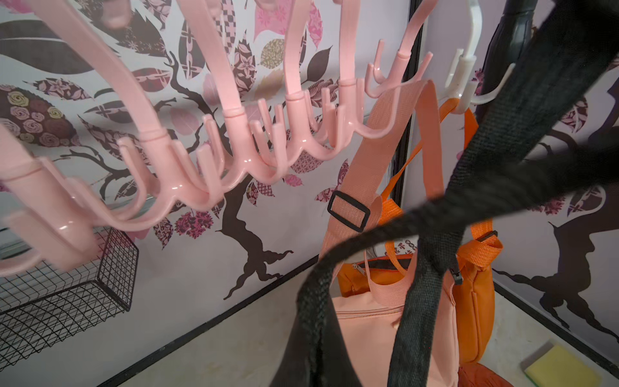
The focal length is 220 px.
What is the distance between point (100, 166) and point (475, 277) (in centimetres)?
64.6

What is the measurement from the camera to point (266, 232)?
2.229ft

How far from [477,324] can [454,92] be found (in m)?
0.32

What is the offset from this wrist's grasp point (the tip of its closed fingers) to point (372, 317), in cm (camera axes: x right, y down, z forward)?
(10.7, 16.5, 28.3)

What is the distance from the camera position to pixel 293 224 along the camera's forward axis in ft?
2.39

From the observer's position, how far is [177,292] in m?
0.59

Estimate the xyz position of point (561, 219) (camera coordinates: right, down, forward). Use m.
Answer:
(0.608, 0.077, 0.524)

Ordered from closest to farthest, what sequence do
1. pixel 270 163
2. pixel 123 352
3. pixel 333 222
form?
1. pixel 270 163
2. pixel 333 222
3. pixel 123 352

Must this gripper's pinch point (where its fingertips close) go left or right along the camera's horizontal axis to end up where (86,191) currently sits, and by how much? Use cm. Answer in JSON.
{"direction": "left", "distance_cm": 8.8}

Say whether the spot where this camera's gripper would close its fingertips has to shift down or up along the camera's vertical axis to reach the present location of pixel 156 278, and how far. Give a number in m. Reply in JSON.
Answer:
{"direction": "down", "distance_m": 0.168}

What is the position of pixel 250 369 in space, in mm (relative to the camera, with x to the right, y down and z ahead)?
(-155, 433, 545)

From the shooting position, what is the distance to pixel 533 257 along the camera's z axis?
0.60 meters

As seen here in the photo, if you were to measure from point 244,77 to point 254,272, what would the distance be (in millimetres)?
542

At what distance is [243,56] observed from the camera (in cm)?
45.3

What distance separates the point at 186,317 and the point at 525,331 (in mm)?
915

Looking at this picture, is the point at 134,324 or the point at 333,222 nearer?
the point at 333,222

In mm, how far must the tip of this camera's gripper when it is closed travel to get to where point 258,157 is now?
76

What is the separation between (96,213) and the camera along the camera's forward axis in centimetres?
8.7

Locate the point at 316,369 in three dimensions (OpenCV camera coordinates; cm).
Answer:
(0.1, 4.9, 6.1)

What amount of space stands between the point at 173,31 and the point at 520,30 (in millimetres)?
489

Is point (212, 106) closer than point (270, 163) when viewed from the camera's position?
No

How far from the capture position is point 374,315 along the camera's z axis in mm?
379

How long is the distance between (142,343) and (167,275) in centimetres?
20.6

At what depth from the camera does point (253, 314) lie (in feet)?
2.14

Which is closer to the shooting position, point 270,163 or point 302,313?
point 302,313

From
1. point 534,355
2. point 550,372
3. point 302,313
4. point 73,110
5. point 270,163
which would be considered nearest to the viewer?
point 302,313

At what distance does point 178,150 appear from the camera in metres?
0.10
